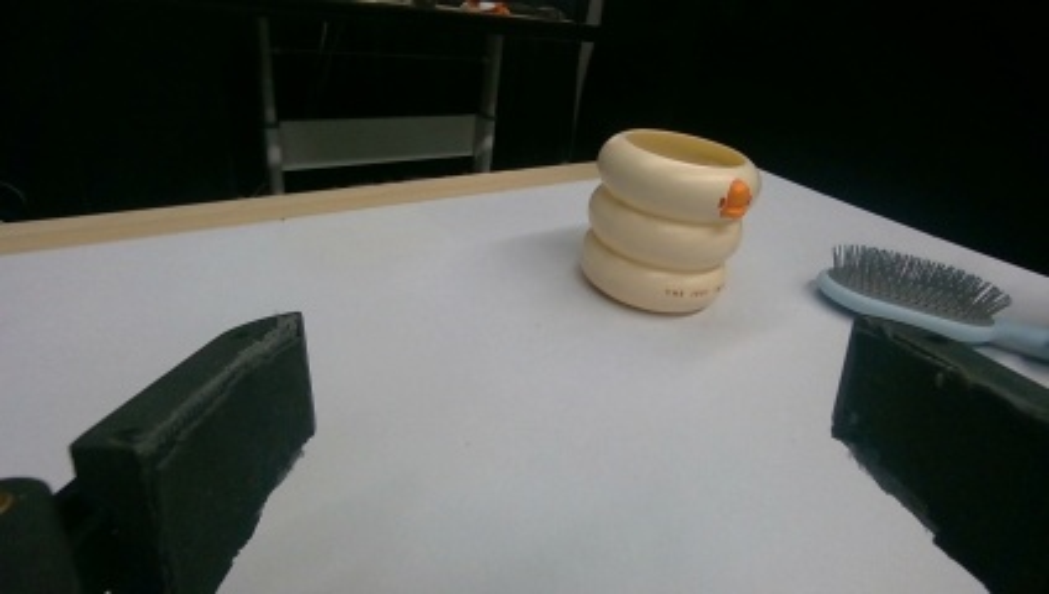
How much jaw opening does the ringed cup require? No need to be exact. 0.10 m
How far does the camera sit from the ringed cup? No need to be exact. 0.32 m
